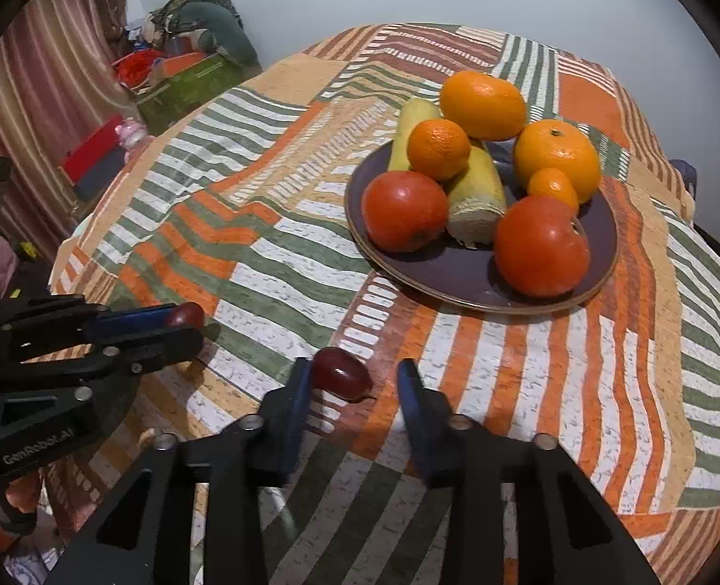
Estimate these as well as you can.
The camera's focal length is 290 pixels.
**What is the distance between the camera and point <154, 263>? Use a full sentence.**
In camera coordinates, point <154, 263> has a depth of 17.4 centimetres.

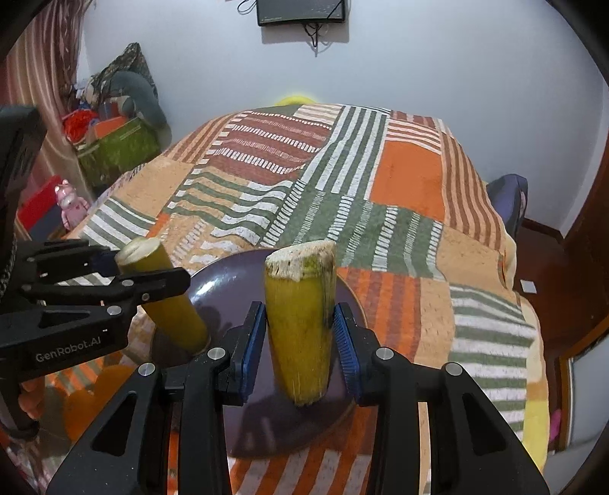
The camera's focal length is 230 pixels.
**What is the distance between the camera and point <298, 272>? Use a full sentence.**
In camera coordinates, point <298, 272> has a depth of 9.9 centimetres.

